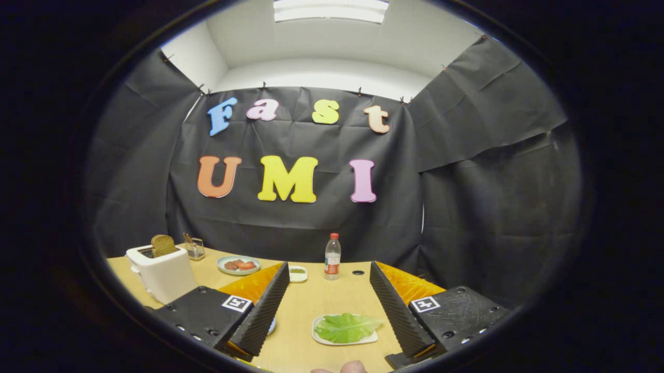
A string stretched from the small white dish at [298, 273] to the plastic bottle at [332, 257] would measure 179 mm.
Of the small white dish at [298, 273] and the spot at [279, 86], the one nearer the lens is the small white dish at [298, 273].
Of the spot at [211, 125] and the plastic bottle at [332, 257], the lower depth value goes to the plastic bottle at [332, 257].
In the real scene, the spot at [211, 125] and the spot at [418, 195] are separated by 1622 mm, point to point.
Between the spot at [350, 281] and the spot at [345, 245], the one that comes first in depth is the spot at [350, 281].
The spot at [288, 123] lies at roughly 1031 mm from the camera.
